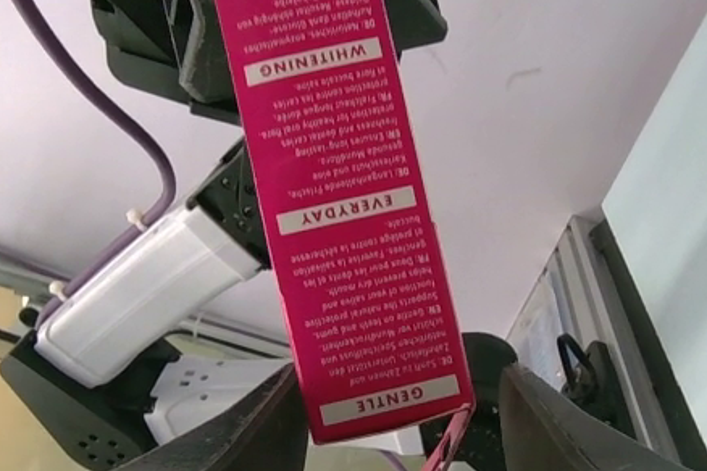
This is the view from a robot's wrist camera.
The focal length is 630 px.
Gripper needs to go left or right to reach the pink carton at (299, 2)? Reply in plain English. Relative to the gripper, the pink carton at (299, 2) is on the left.
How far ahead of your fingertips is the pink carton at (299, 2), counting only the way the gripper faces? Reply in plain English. In the pointing direction, the distance still to close between the jaws and the pink carton at (299, 2) is 4.3 cm.
